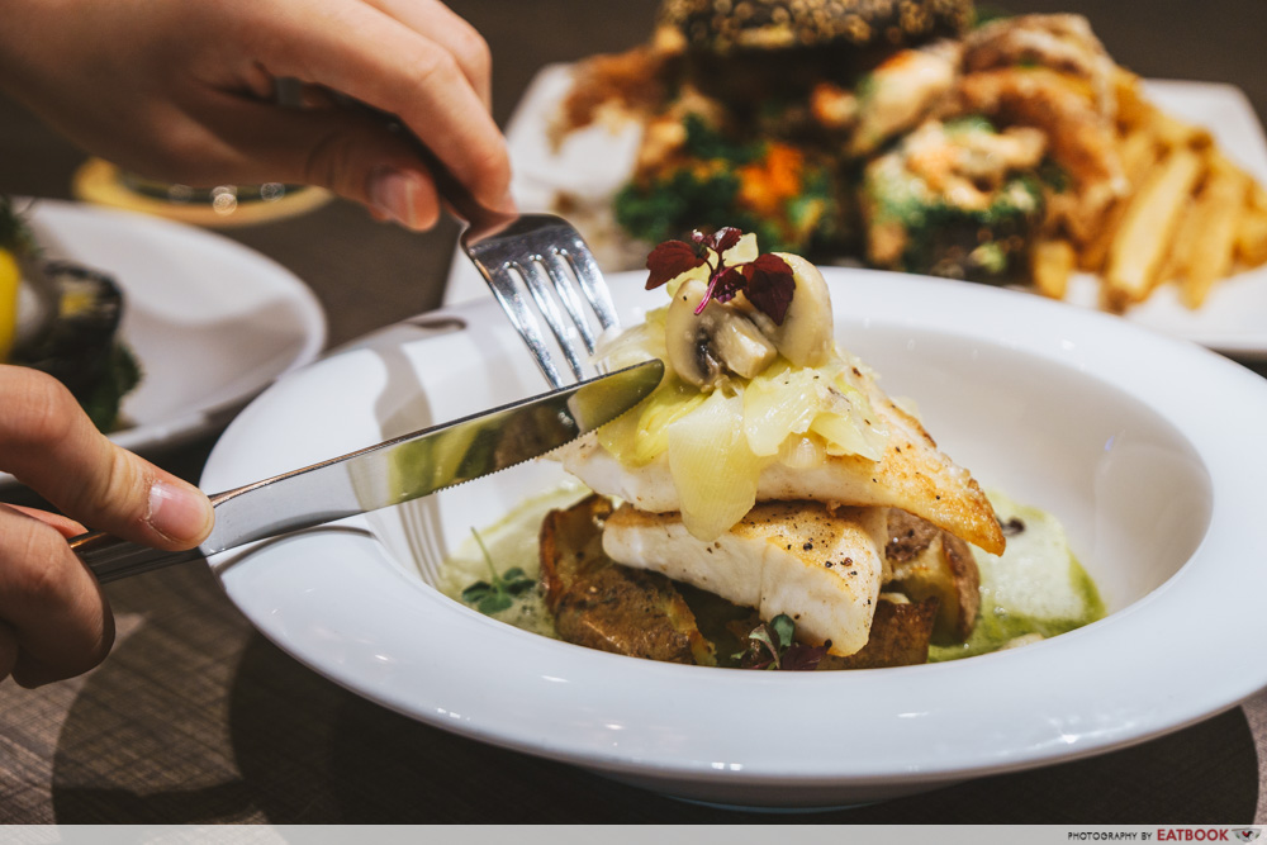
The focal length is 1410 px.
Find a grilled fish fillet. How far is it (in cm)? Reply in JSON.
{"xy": [825, 482], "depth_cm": 31.7}
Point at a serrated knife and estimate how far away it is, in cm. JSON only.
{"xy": [389, 471], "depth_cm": 31.1}
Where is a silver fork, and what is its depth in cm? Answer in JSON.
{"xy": [537, 275], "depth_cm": 37.3}
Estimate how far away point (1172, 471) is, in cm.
34.1
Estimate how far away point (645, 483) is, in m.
0.325
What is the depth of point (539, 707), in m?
0.262
